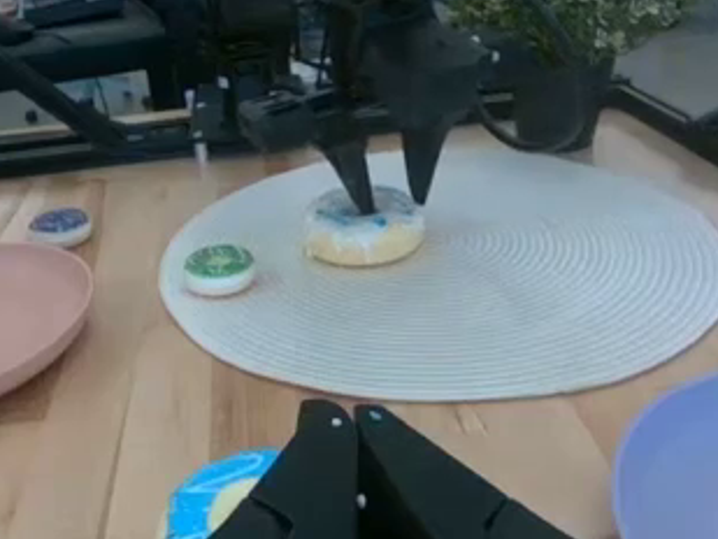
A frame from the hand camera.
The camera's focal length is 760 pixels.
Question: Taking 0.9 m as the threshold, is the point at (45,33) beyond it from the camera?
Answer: yes

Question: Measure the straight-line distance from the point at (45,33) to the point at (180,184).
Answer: roughly 0.659 m

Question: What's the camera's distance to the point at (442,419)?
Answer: roughly 0.367 m

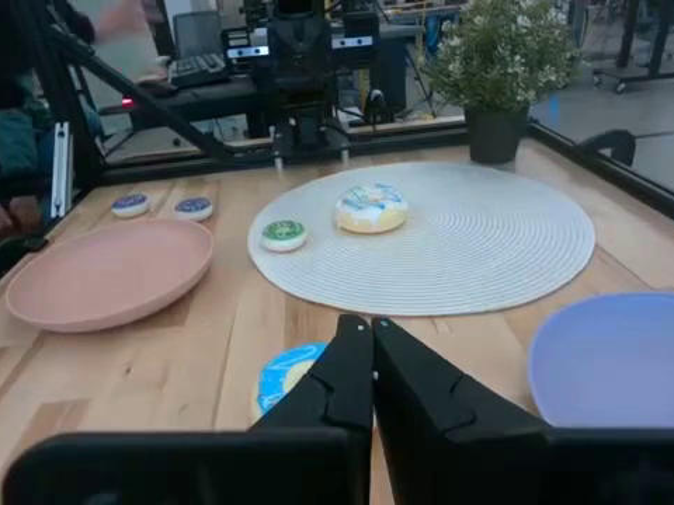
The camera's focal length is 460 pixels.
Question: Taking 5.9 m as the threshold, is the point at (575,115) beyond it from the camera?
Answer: no

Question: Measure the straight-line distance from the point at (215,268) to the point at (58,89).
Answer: roughly 0.418 m

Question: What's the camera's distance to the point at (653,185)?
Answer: roughly 0.523 m

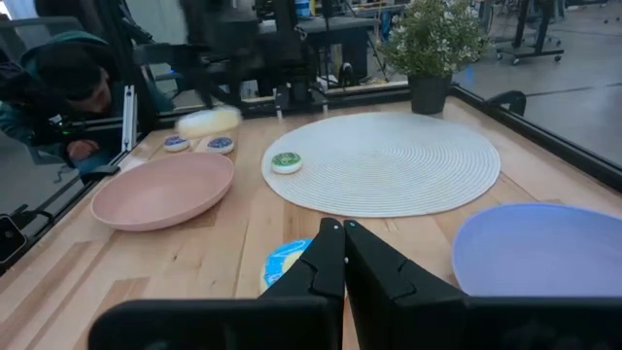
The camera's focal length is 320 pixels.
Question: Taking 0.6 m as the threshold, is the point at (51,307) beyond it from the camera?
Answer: no

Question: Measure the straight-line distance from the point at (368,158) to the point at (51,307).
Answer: roughly 0.430 m

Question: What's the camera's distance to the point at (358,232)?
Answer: roughly 0.093 m

